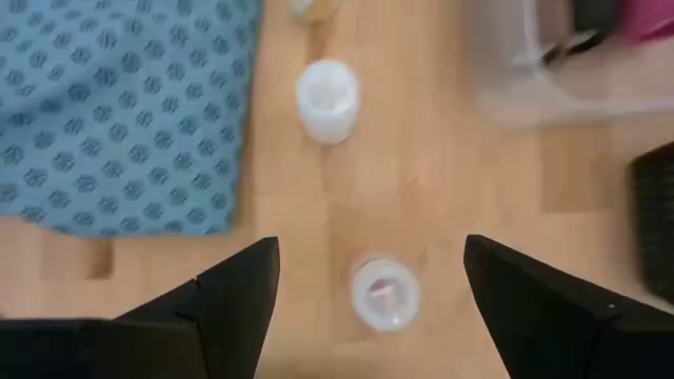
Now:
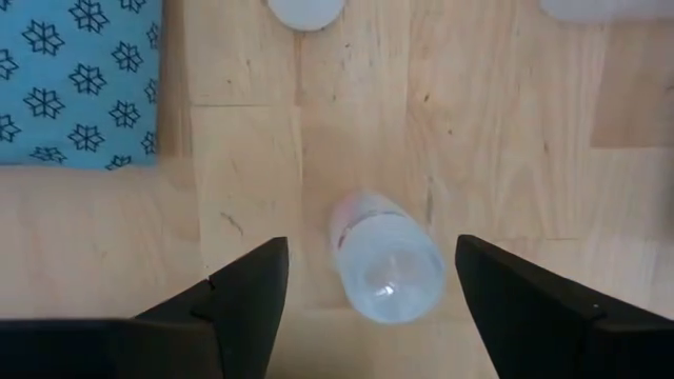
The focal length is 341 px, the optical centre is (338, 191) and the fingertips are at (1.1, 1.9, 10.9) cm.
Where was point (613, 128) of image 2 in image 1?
[557, 199]
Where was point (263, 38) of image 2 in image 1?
[302, 151]
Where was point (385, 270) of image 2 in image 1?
[383, 293]
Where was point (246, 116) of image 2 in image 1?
[290, 200]
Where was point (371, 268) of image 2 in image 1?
[372, 293]
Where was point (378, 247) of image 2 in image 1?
[378, 279]
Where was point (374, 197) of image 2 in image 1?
[381, 253]
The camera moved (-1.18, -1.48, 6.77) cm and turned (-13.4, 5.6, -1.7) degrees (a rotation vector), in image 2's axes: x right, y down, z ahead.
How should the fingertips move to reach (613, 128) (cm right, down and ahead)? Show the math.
Same point in image 1: (557, 199)
Lens distortion: small
With the camera's turn undone = (557, 199) rotated by (13.4, -5.6, 1.7) degrees = (517, 126)
Disparity in x = 517 - 613 = -96 px
Pixels from centre = 517 - 338 = 179 px
Depth = (focal length · move right - pixels from centre · move ahead) / disparity = (341 · (-1.18) - 179 · 6.77) / (-96) = (-402.38 - 1211.83) / (-96) = -1614.21 / (-96) = 16.8 cm
Right of the camera ≈ 13.7 cm
Down from the camera ≈ -3.1 cm
Offset = (right, down, depth) - fingertips = (13.7, -3.1, 16.8) - (1.1, 1.9, 10.9) = (12.6, -5.0, 5.9) cm
If I closed now, would that point be between the fingertips? no
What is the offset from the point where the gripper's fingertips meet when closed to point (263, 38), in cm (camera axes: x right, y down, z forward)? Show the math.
Same point in image 1: (302, 151)
Lens distortion: small
With the camera's turn undone = (302, 151) rotated by (13.4, -5.6, 1.7) degrees = (267, 63)
Disparity in y = 63 - 38 = 25 px
Pixels from centre = 63 - 191 = -128 px
Depth = (focal length · move down - pixels from centre · move ahead) / disparity = (341 · (-1.48) - (-128) · 6.77) / 25 = (-504.68 - (-866.56)) / 25 = 361.88 / 25 = 14.5 cm
Right of the camera = (x - centre x) · depth / focal length = (263 - 338) · 14.5 / 341 = -3.2 cm
Down from the camera = (y - centre y) · depth / focal length = (38 - 191) · 14.5 / 341 = -6.5 cm
Offset = (right, down, depth) - fingertips = (-3.2, -6.5, 14.5) - (1.1, 1.9, 10.9) = (-4.3, -8.4, 3.6) cm
If I closed now, would that point be between the fingertips? no
